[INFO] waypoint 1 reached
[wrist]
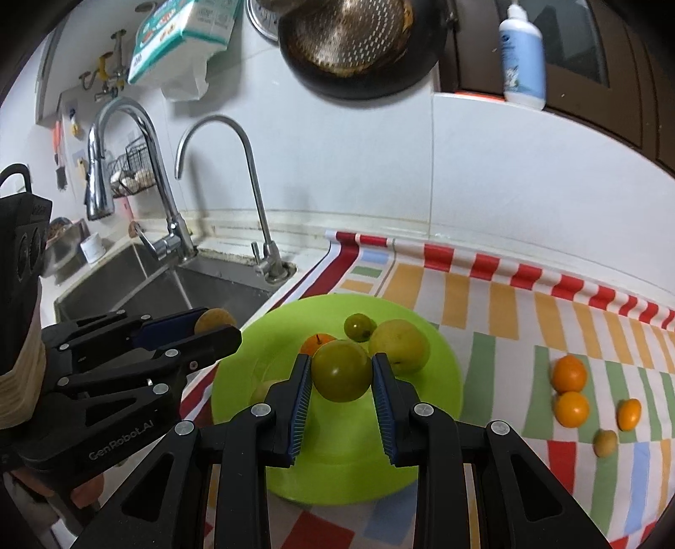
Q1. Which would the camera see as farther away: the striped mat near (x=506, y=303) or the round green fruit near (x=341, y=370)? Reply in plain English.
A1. The striped mat is further.

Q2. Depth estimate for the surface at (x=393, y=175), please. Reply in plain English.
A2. Around 13.0 inches.

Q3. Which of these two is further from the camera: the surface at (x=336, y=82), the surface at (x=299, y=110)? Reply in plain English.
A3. I'd go with the surface at (x=299, y=110).

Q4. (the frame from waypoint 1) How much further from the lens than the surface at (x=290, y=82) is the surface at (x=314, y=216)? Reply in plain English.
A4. The gap is 5.2 inches.

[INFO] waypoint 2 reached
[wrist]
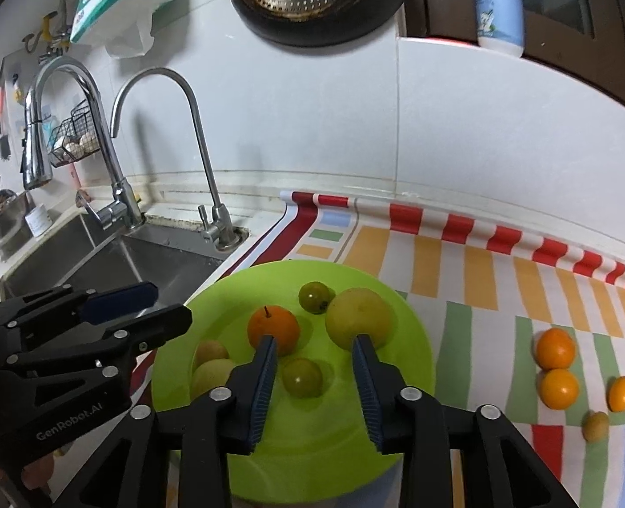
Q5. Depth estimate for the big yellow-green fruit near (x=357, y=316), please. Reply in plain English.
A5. It's roughly 7.3 inches from the lens.

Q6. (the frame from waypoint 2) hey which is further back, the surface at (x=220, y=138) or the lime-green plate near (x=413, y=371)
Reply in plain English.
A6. The surface at (x=220, y=138), by depth.

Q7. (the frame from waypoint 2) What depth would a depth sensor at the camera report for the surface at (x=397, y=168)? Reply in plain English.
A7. That's 12.8 inches.

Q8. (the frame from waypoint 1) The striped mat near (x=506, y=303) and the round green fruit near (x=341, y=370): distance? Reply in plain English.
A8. Looks like 11.1 inches.

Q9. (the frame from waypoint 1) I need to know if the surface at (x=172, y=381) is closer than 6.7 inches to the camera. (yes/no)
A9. yes

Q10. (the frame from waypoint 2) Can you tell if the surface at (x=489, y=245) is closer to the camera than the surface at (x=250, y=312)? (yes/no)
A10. no

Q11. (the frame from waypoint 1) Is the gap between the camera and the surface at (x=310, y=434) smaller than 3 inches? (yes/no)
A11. no

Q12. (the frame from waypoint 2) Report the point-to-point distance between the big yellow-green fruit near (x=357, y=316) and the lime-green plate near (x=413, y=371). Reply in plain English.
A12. Approximately 2.3 inches.

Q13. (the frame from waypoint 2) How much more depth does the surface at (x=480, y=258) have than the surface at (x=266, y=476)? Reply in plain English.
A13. About 6.7 inches further away.

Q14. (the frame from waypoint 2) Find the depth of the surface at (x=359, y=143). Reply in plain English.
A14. Estimated at 12.8 inches.

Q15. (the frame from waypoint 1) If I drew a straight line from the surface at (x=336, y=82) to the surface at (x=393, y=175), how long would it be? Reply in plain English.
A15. Roughly 6.0 inches in a straight line.

